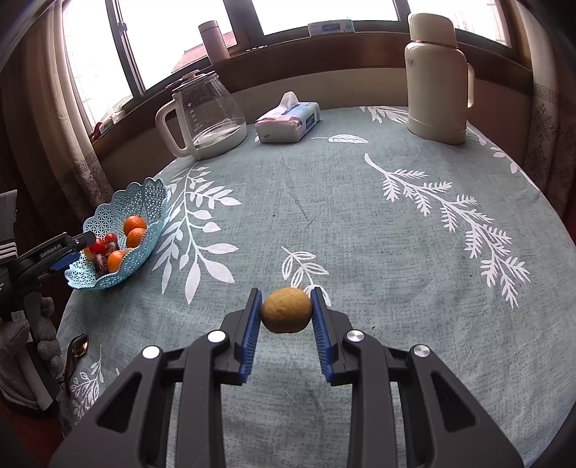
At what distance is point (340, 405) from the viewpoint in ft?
0.346

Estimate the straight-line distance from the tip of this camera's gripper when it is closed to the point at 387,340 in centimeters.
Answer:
7.8

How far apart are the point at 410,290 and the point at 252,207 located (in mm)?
205

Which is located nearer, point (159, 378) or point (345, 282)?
point (159, 378)

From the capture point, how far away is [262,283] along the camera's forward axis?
0.632 feet

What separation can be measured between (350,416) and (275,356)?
6.9cm

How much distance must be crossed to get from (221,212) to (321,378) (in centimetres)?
23.2

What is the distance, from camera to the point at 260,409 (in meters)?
0.114

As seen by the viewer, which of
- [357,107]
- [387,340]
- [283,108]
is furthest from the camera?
[357,107]

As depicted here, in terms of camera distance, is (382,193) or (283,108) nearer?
(382,193)

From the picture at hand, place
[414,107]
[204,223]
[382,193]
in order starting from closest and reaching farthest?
[382,193] → [204,223] → [414,107]

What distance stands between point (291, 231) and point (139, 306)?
0.192m

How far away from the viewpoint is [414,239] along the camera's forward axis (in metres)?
0.181

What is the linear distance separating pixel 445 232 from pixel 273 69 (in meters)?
0.612

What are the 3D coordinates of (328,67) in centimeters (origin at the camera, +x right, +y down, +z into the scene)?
(11.8, -47.6, 47.6)

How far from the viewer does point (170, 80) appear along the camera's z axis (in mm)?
625

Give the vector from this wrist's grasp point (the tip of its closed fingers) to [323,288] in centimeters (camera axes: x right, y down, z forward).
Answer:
(2.9, 0.5, 4.6)

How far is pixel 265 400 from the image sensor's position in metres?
0.118

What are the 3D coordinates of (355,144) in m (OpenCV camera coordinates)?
(0.112, -0.151, 0.324)

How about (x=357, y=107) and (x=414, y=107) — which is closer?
(x=414, y=107)

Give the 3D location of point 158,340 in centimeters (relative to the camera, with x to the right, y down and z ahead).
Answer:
(-11.9, 9.6, 16.7)

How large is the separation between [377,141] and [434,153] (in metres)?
0.098

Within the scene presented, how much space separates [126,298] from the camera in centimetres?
21.1

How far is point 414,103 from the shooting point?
0.299 meters

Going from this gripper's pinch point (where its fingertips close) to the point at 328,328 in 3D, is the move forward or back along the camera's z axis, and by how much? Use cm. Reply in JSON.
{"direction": "back", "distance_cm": 4.5}

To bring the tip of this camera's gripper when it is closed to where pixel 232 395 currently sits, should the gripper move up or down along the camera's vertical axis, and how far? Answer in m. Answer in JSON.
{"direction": "down", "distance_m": 0.074}

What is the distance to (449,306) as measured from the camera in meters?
0.130
